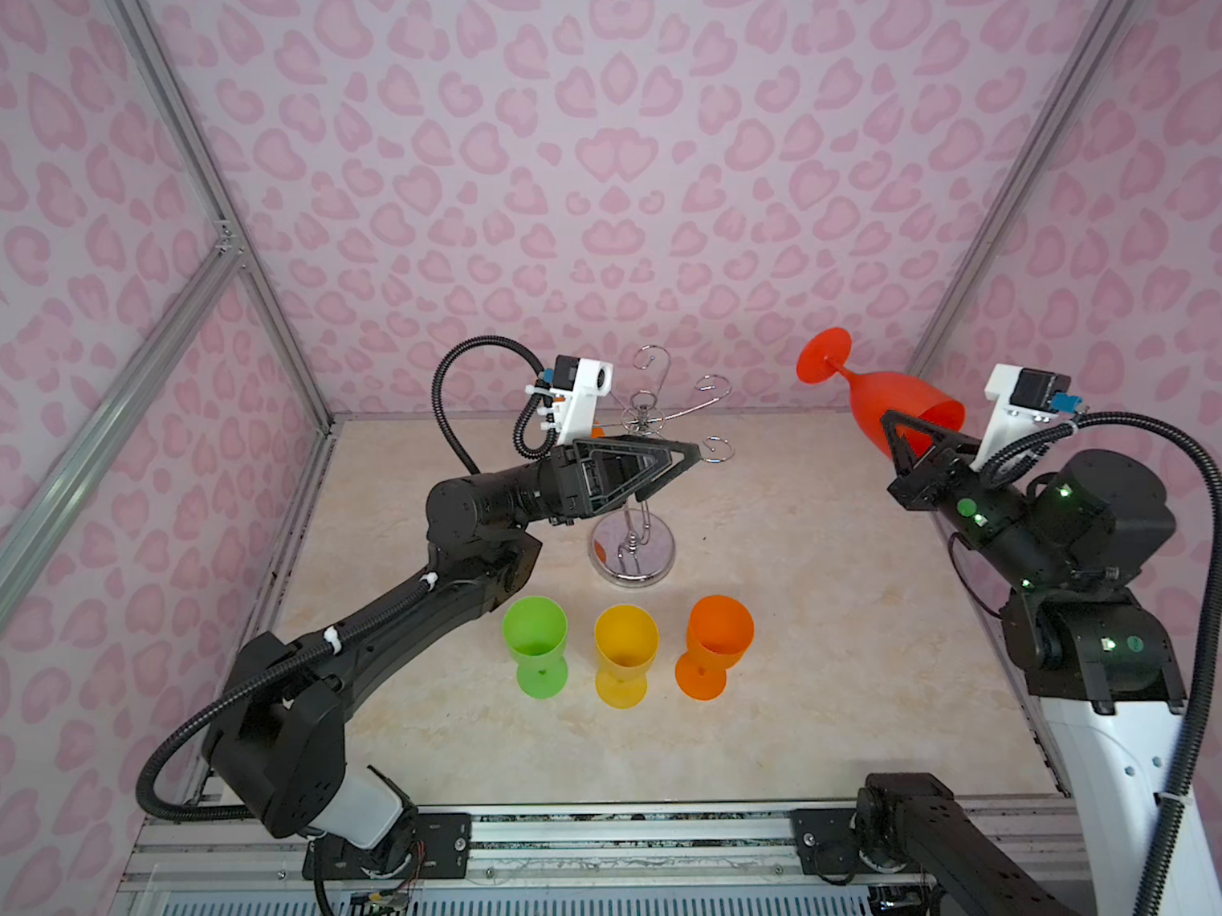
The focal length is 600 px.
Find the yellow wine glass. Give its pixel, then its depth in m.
(627, 638), 0.813 m
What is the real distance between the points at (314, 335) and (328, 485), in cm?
27.9
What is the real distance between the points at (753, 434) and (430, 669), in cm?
76.0
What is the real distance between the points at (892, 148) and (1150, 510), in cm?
69.3
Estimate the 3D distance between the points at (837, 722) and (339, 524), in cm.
86.1
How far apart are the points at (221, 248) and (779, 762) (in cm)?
109.7
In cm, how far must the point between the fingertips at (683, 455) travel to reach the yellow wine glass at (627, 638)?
38.7
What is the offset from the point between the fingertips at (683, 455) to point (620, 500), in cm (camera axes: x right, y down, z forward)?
-5.6, 3.7, -2.4
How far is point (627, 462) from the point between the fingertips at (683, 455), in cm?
8.1
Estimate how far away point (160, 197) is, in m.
0.81
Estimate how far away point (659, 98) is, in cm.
83.1
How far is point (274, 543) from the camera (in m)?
1.09
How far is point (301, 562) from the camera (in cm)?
102.3
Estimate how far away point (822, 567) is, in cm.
100.8
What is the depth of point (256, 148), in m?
0.86
